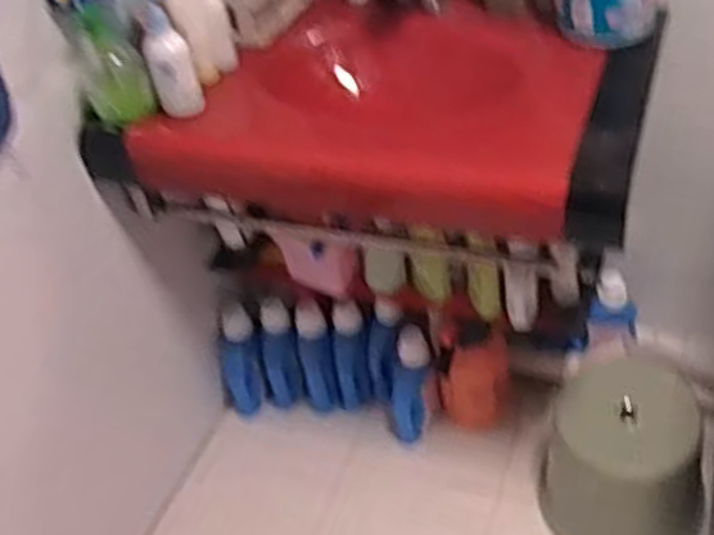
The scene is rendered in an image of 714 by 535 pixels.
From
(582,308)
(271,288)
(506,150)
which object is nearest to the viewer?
(506,150)

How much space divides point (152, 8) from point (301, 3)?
1.162ft

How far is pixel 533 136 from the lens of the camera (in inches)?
51.09

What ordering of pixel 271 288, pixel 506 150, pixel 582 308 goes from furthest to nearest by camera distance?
pixel 271 288 > pixel 582 308 > pixel 506 150

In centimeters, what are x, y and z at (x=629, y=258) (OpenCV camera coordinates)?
(56.4, -1.8, 174.6)

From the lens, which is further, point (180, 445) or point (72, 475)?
point (180, 445)

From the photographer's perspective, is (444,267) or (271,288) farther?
(271,288)

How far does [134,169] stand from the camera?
1297 millimetres

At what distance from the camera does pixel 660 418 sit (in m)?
1.39

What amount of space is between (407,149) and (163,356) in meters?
0.56

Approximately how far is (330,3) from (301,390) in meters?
0.75

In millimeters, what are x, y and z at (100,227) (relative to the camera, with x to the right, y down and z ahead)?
(-373, -62, 1342)

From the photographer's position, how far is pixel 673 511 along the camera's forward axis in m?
1.44

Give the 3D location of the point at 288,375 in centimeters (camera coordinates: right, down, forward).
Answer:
(-12.7, 20.6, 173.8)

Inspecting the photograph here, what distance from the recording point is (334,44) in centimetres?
135.8

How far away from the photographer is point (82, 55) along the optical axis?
119.2cm

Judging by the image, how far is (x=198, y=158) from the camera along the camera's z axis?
1.36 m

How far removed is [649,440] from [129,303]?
0.86m

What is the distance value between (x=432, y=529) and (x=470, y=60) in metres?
0.85

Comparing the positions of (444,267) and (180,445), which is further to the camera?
(180,445)

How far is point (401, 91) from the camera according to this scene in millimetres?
1335

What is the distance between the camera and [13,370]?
1349mm

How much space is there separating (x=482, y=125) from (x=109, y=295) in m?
0.64
